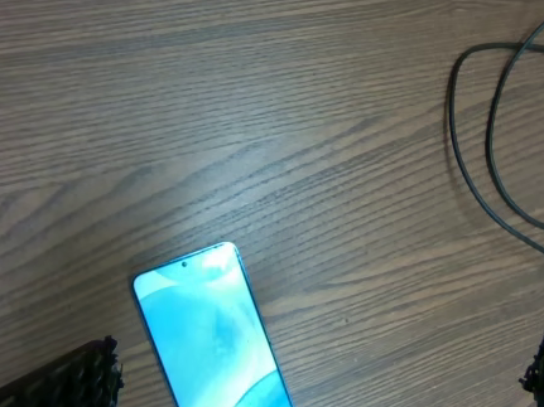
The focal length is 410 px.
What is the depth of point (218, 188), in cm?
30.2
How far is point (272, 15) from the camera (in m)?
0.32
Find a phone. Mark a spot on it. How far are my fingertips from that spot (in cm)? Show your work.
Where the fingertips would meet: pixel (310, 364), depth ≈ 9.5 cm
Phone: pixel (196, 305), depth ≈ 28.5 cm
Ahead = object depth - fingertip depth = 28.5 - 9.5 = 19.0 cm
Right of the fingertips ≈ -8.1 cm
Down from the fingertips ≈ 2.6 cm
Distance = √(ahead² + right² + down²) = √(19.0² + (-8.1)² + 2.6²) = 20.8 cm
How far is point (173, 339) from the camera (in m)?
0.28
